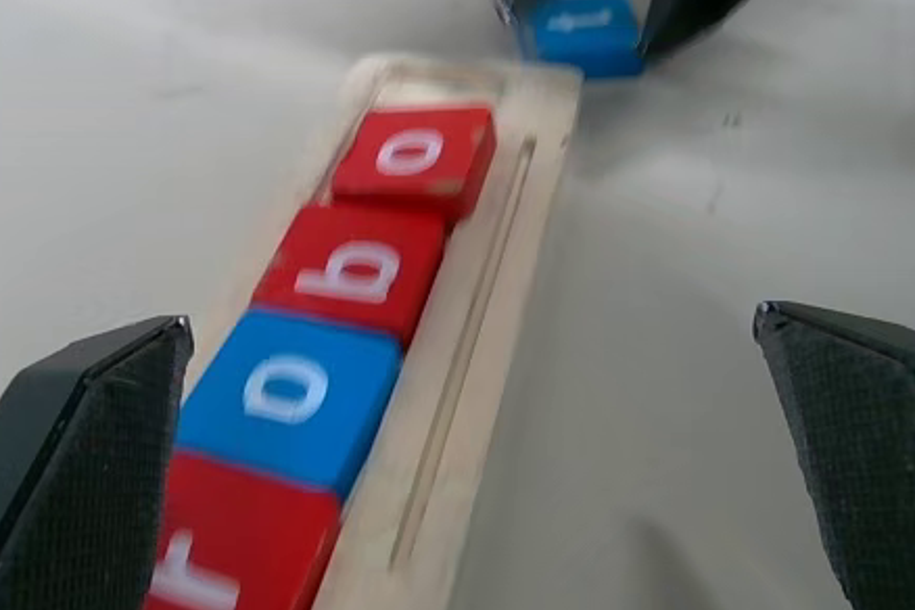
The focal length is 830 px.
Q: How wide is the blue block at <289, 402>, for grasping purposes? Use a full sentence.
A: For the blue block at <289, 402>, the width is 1.3in.
